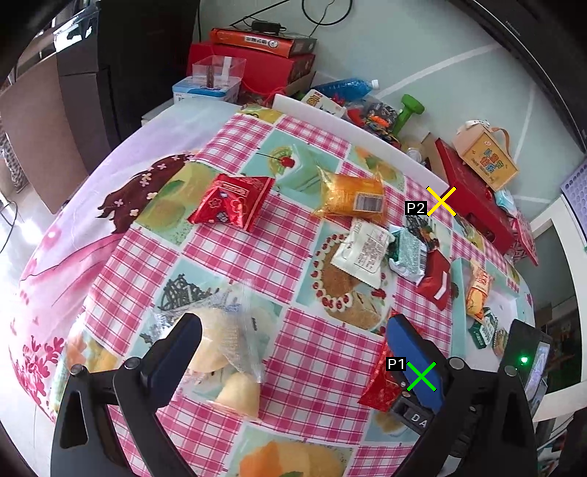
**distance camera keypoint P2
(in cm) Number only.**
38.1

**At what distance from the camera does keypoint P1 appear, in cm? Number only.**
6.8

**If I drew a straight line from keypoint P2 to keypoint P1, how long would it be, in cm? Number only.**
43.0

